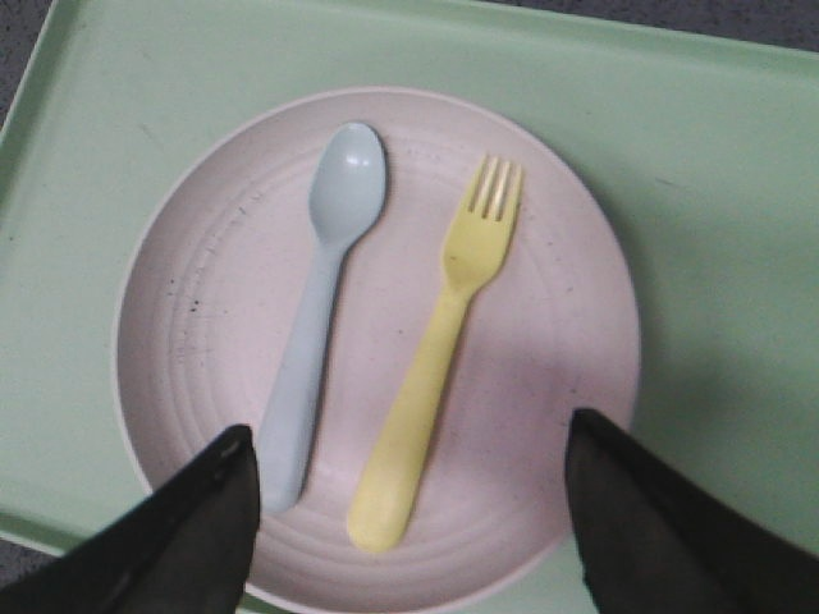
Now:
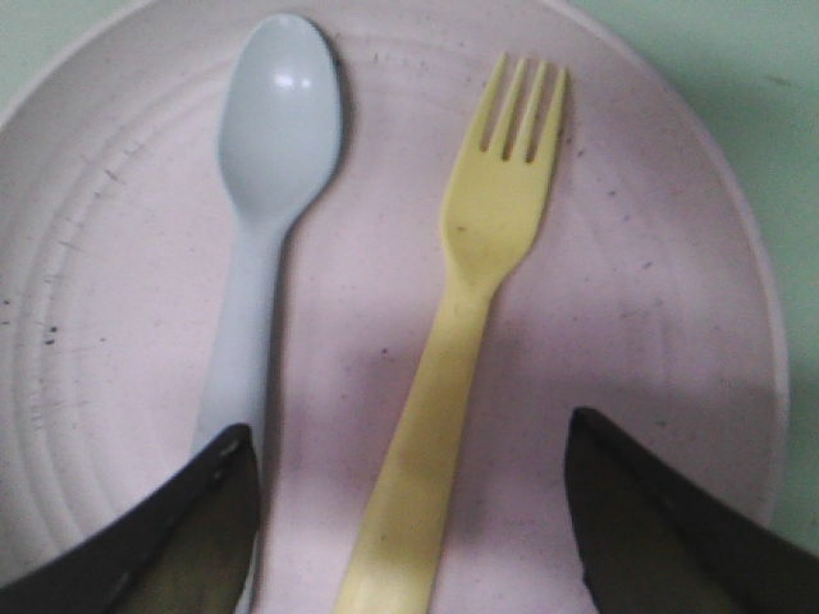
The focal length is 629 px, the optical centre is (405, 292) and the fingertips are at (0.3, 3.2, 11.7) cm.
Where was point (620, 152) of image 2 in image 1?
[554, 219]
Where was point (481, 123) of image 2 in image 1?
[470, 195]
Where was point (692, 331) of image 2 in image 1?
[594, 331]
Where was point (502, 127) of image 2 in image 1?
[482, 198]
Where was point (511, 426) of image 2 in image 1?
[476, 386]
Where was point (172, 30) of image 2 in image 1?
[290, 127]
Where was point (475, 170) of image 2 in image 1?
[464, 223]
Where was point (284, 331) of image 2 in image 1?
[338, 314]
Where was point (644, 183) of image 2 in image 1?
[568, 238]
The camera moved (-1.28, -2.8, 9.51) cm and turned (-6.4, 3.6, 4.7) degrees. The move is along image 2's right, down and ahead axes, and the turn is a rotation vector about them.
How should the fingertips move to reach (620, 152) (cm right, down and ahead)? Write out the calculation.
Match in image 1: (554, 219)
Lens distortion: small
Corrected for the turn = (554, 219) rotated by (6.4, -3.6, -4.7) degrees = (506, 137)
Disparity in x = 506 - 620 = -114 px
Pixels from centre = 506 - 405 = 101 px
Depth = (focal length * move right - pixels from centre * move ahead) / disparity = (629 * (-1.28) - 101 * 9.51) / (-114) = (-805.12 - 960.51) / (-114) = -1765.63 / (-114) = 15.5 cm
Right of the camera = (x - centre x) * depth / focal length = (620 - 405) * 15.5 / 629 = 5.3 cm
Down from the camera = (y - centre y) * depth / focal length = (152 - 292) * 15.5 / 629 = -3.4 cm
Offset = (right, down, depth) - fingertips = (5.3, -3.4, 15.5) - (0.3, 3.2, 11.7) = (5.0, -6.6, 3.8) cm
Between the fingers? no
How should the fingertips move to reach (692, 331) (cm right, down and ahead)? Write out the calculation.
Match in image 1: (594, 331)
Lens distortion: small
Corrected for the turn = (594, 331) rotated by (6.4, -3.6, -4.7) degrees = (551, 247)
Disparity in x = 551 - 692 = -141 px
Pixels from centre = 551 - 405 = 146 px
Depth = (focal length * move right - pixels from centre * move ahead) / disparity = (629 * (-1.28) - 146 * 9.51) / (-141) = (-805.12 - 1388.46) / (-141) = -2193.58 / (-141) = 15.6 cm
Right of the camera = (x - centre x) * depth / focal length = (692 - 405) * 15.6 / 629 = 7.1 cm
Down from the camera = (y - centre y) * depth / focal length = (331 - 292) * 15.6 / 629 = 1.0 cm
Offset = (right, down, depth) - fingertips = (7.1, 1.0, 15.6) - (0.3, 3.2, 11.7) = (6.8, -2.2, 3.9) cm
Between the fingers? no
